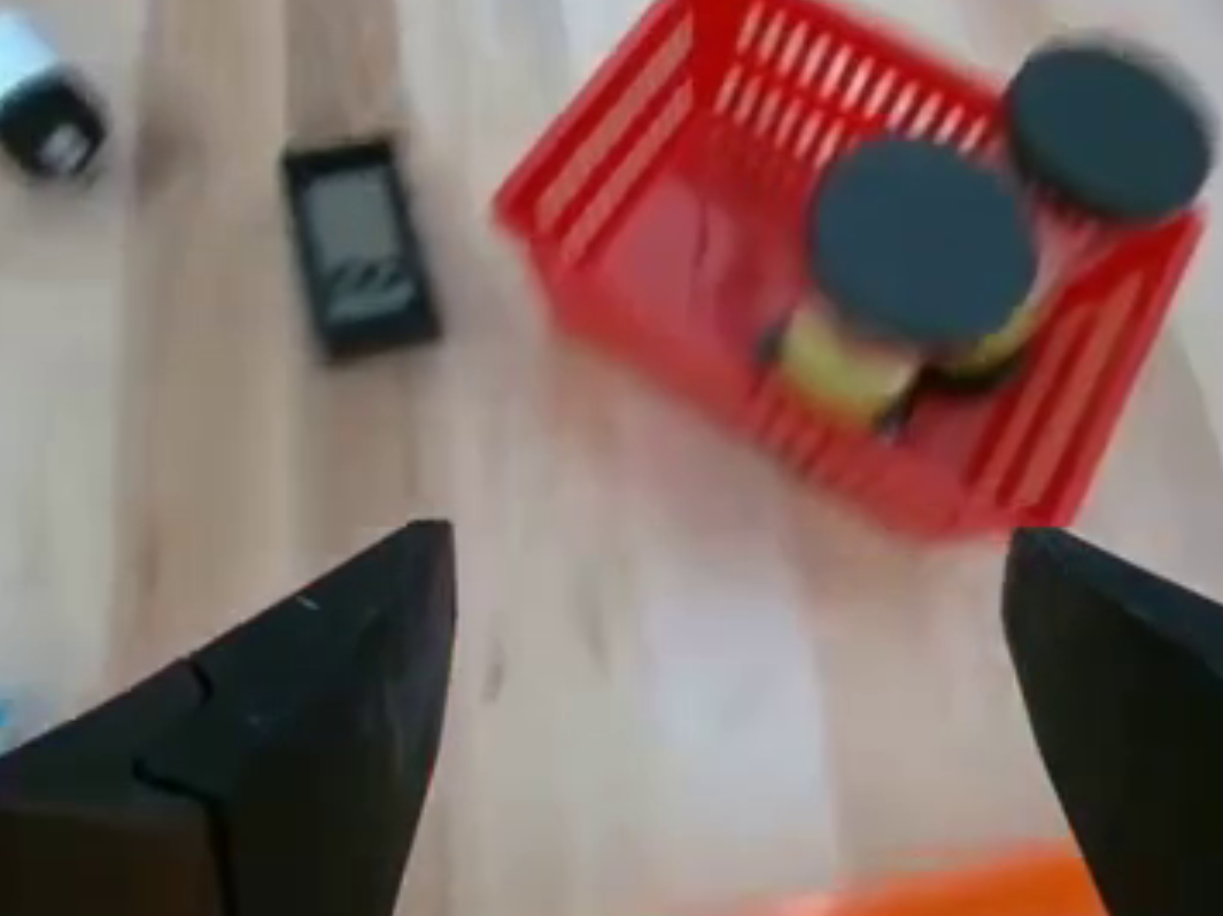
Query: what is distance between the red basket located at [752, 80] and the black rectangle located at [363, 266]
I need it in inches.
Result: 5.0 in
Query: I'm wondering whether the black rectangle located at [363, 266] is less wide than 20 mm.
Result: no
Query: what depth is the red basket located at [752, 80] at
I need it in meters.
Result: 0.333 m
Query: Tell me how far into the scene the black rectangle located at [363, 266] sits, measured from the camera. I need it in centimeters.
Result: 30.8 cm
